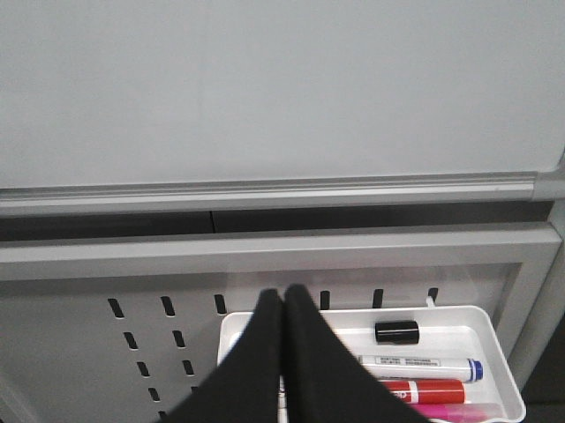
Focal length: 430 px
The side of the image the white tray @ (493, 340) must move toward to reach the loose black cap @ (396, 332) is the left.
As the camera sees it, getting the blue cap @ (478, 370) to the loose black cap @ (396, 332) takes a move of 5 cm to the left, 2 cm up and 2 cm forward.
